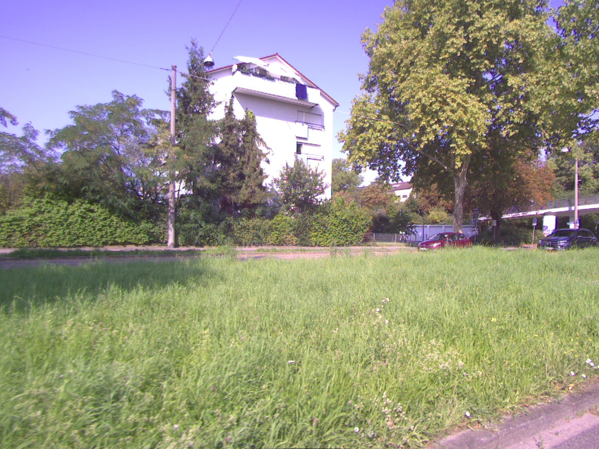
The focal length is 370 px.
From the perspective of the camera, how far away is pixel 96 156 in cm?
2343

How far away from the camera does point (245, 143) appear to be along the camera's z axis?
2667 centimetres

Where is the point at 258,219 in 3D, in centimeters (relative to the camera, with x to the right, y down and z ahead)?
(-296, -32, 2687)

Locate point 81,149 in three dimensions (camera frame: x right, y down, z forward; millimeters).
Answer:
(-11173, -3730, 19429)

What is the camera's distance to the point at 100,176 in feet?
72.2

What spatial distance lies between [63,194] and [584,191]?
2638 inches

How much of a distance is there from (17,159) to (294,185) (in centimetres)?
1630

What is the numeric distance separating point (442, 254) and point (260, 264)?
18.4 ft

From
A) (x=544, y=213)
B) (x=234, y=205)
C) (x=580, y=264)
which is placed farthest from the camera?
(x=544, y=213)

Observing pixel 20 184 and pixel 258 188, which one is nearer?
pixel 20 184

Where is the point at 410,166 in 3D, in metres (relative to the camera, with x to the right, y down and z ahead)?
(10.53, -5.27, 34.51)

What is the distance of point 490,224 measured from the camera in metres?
47.0

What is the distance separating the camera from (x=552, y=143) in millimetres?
31044

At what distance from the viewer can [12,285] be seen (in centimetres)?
532

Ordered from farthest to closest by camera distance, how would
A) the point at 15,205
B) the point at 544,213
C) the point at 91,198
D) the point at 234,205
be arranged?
the point at 544,213
the point at 234,205
the point at 91,198
the point at 15,205

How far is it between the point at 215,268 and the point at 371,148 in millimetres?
22957

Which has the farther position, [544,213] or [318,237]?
[544,213]

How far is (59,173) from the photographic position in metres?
21.8

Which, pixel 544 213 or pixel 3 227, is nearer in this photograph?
pixel 3 227

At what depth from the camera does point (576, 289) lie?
5164 millimetres

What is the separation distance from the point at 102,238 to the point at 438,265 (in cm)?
2042

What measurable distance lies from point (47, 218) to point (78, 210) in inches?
60.0

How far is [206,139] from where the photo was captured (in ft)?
76.0
